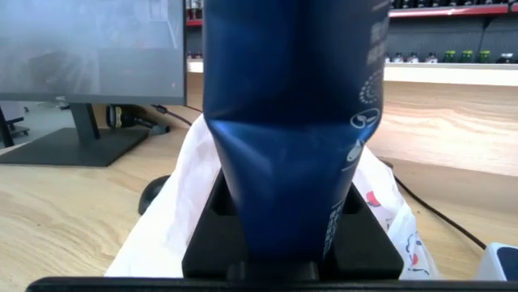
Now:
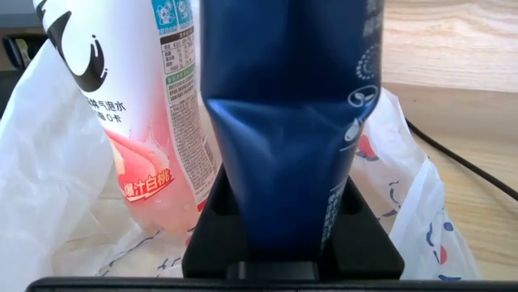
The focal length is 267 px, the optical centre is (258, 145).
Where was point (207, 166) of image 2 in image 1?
hidden
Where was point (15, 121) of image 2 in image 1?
[179, 161]
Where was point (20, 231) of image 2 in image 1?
[177, 219]
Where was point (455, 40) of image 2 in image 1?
[440, 132]
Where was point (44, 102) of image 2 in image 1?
[189, 152]
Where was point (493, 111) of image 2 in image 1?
[472, 185]
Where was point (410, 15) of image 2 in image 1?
[406, 113]
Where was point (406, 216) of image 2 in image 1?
[392, 233]
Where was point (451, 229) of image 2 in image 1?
[420, 244]
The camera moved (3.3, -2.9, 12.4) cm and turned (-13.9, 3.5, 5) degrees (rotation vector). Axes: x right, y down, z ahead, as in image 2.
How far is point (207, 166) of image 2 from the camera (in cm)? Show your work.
In image 1: hidden, so can't triangulate
Depth by eye ≈ 18.1 cm
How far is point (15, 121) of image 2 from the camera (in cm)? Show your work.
In image 1: (179, 161)
Lens distortion: small
Corrected for the turn = (179, 161) rotated by (13.9, -3.5, -5) degrees = (159, 103)
Disparity in x = 159 - 15 = 144 px
Pixels from centre = 159 - 258 = -99 px
Depth = (focal length * move right - pixels from centre * move ahead) / disparity = (267 * 3.3 - (-99) * 12.4) / 144 = (881.1 - (-1227.6)) / 144 = 2108.7 / 144 = 14.6 cm
